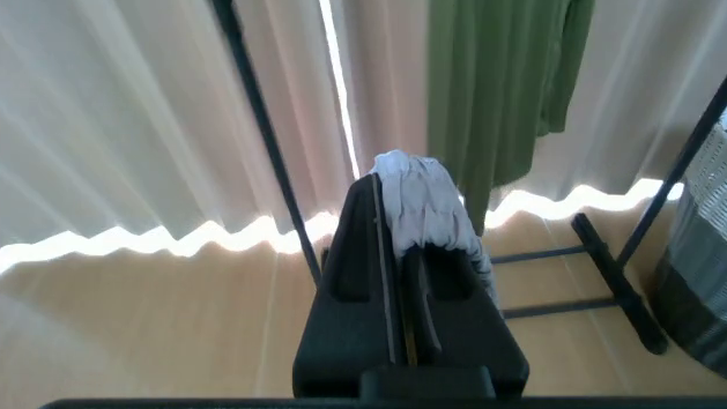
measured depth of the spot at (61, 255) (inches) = 48.0
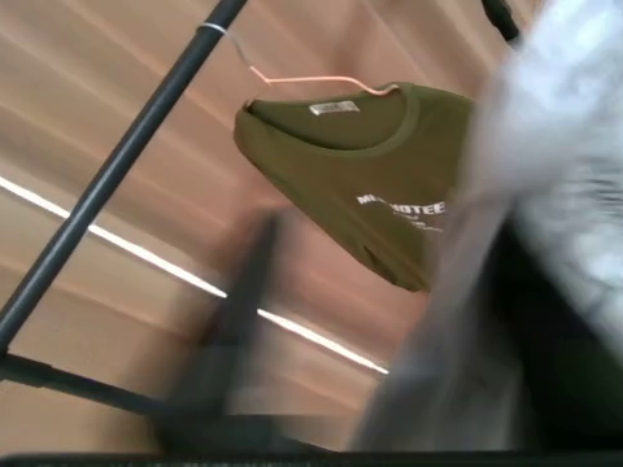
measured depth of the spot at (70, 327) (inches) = 25.2
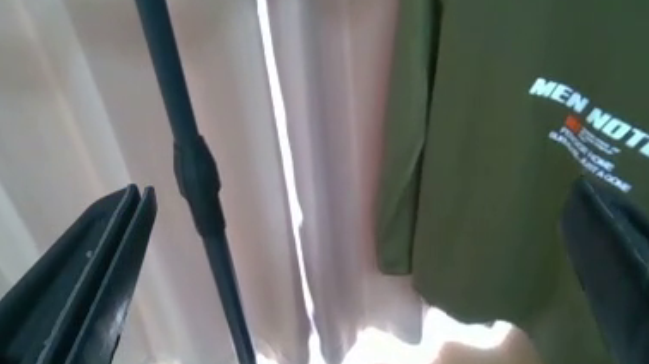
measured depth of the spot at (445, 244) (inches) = 25.3
